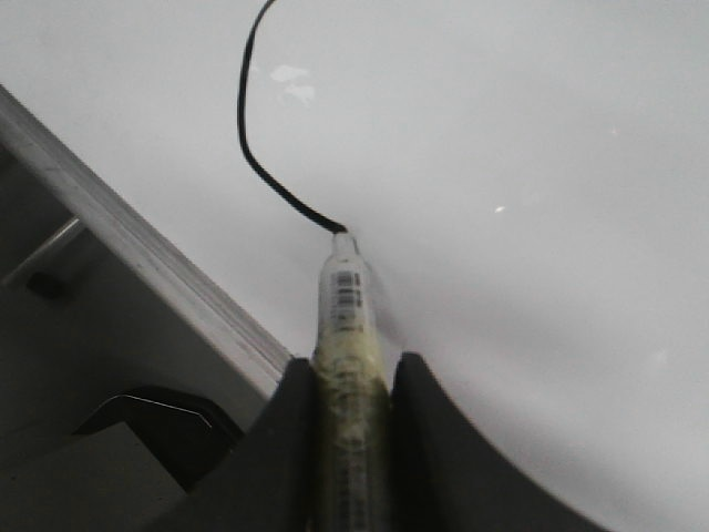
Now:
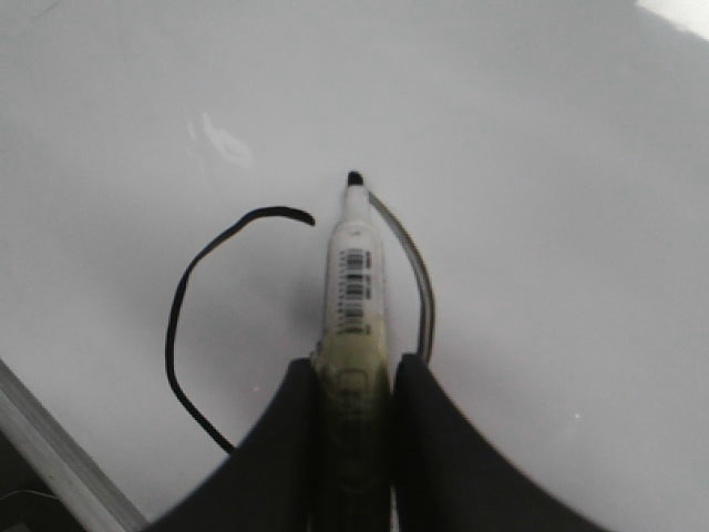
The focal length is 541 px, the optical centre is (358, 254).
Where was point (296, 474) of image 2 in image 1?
on the gripper
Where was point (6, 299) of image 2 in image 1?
[47, 78]
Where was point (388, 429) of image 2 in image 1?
on the gripper
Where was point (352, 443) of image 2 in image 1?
moved
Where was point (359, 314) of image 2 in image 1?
moved
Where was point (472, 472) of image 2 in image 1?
on the gripper
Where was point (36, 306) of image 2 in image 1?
[75, 79]
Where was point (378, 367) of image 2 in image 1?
moved
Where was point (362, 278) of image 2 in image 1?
moved
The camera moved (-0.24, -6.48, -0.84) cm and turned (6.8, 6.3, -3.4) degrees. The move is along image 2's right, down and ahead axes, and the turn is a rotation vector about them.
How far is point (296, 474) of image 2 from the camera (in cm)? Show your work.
Same point in image 1: it moves with the camera, so can't triangulate
Estimated depth ~ 7.5 cm
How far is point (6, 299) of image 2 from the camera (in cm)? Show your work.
Same point in image 1: (47, 78)
Lens distortion: small
Corrected for the turn = (47, 78) rotated by (-6.8, -6.3, 3.4) degrees = (-15, 117)
Disparity in y = 117 - 299 = -182 px
Pixels from centre = 117 - 254 = -137 px
Depth = (focal length * move down - pixels from centre * move ahead) / disparity = (541 * (-6.48) - (-137) * (-0.84)) / (-182) = (-3505.68 - 115.08) / (-182) = -3620.76 / (-182) = 19.9 cm
